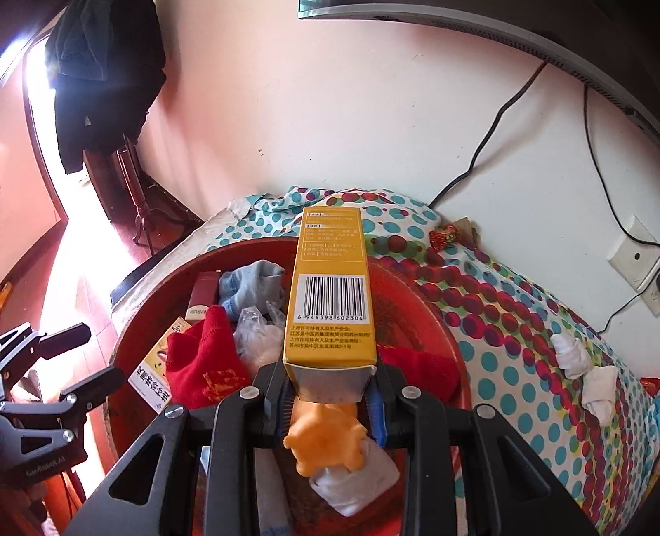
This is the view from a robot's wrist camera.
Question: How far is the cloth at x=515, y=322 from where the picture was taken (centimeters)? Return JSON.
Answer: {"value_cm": 26.1}

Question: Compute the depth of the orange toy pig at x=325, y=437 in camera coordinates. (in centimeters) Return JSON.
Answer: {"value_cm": 12.8}

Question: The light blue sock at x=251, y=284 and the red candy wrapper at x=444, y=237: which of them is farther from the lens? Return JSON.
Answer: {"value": "red candy wrapper"}

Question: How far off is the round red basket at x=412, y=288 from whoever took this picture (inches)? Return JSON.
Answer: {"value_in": 9.5}

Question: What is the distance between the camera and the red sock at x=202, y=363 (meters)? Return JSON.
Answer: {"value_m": 0.153}

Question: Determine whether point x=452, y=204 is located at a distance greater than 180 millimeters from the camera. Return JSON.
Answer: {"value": true}

